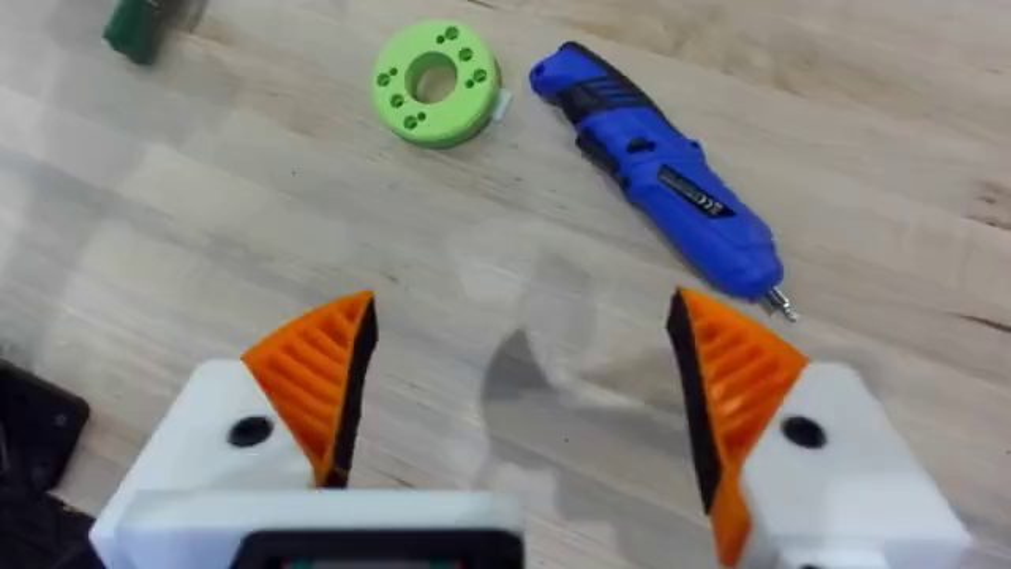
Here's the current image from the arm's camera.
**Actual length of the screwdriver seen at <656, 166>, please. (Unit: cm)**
Approx. 22.3 cm.

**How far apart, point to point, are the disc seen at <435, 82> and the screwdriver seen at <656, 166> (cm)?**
Approx. 17.6 cm.

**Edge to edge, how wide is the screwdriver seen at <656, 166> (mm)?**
Approx. 49 mm.

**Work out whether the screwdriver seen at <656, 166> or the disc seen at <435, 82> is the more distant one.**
The disc.

